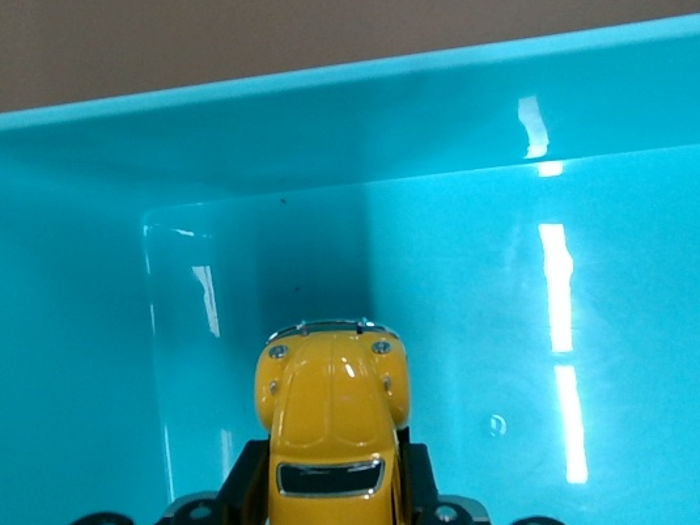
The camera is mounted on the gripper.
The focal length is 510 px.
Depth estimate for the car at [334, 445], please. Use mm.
140 mm

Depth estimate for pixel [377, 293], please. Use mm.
216 mm

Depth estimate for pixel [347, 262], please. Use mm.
218 mm

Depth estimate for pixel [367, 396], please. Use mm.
148 mm

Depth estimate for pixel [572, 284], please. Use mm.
206 mm

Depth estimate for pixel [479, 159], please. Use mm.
193 mm

